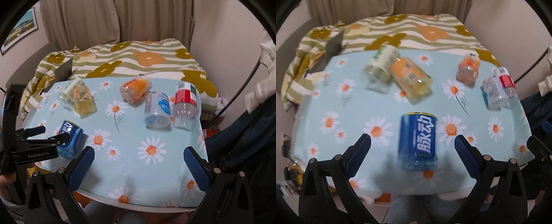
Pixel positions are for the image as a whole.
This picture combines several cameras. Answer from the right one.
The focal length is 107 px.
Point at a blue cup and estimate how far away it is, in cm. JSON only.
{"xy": [418, 140], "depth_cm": 13.9}
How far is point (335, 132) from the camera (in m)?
0.192
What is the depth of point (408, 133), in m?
0.146
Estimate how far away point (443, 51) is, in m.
0.506
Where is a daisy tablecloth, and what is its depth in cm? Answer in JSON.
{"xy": [379, 106], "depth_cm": 22.6}
